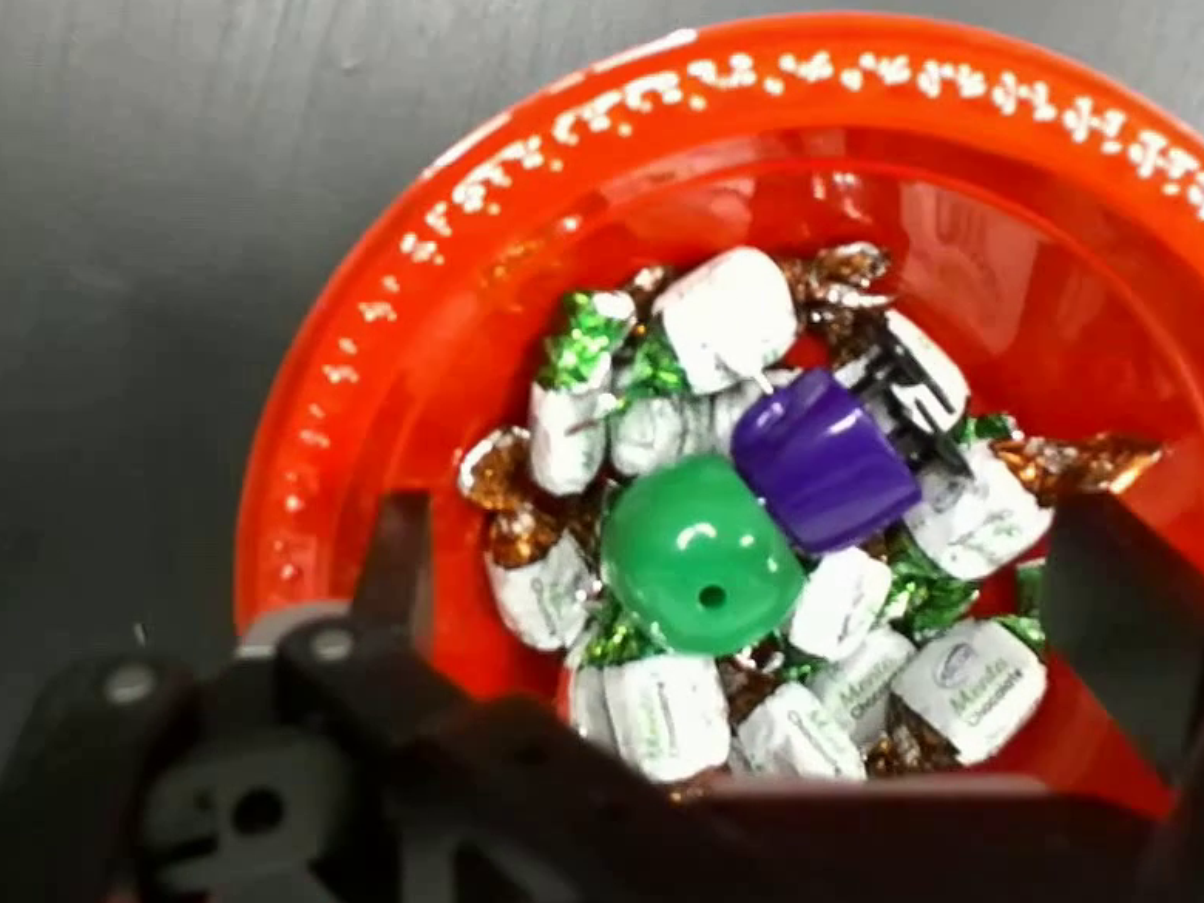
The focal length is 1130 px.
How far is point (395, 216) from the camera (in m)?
0.162
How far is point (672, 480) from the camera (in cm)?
18.7
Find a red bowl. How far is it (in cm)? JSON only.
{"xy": [1107, 280], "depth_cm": 17.4}
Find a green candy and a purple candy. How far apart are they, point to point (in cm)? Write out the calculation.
Green candy: at (703, 568), depth: about 18.1 cm
Purple candy: at (826, 473), depth: about 17.9 cm
Offset in the image plane: about 2.5 cm
Depth offset = 18.1 - 17.9 = 0.2 cm
Total distance = sqrt(offset in the image plane^2 + depth offset^2) = sqrt(2.5^2 + 0.2^2) = 2.5 cm
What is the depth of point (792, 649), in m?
0.210
